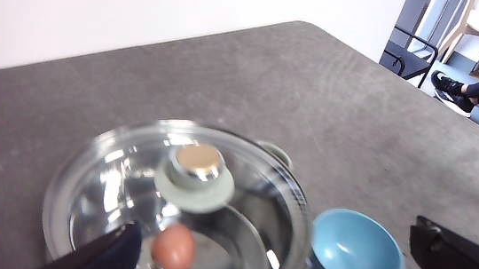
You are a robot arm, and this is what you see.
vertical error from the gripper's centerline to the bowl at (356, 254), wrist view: down 245 millimetres
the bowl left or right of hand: right
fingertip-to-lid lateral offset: left 170 millimetres
